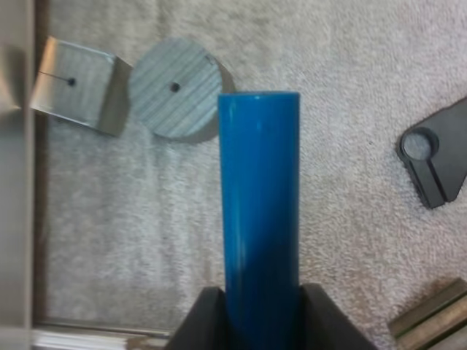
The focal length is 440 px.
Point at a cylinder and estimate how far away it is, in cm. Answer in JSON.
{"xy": [258, 122], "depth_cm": 7.9}
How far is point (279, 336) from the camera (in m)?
0.09
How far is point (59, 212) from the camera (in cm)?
26.8
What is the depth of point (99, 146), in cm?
26.2
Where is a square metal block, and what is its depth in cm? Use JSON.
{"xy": [82, 82], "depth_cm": 23.2}
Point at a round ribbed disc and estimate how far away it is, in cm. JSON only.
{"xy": [176, 80], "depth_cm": 22.2}
